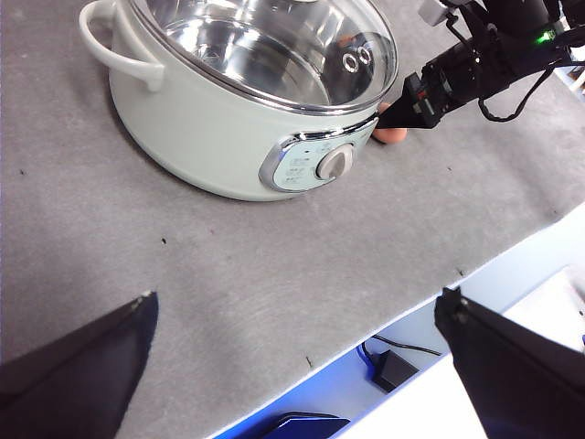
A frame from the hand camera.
From the camera's viewpoint, on which side of the knob is the handle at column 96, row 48 located: left or right?
[A] left
[B] right
A
Which horizontal direction in the camera image points from the lid toward the handle: left or right?
[A] right
[B] left
B
Does the lid fall short of being as far from the camera as the handle?
[A] no
[B] yes
A
Treated as a south-up map, would the handle lie to the south of the knob?
[A] no
[B] yes
B
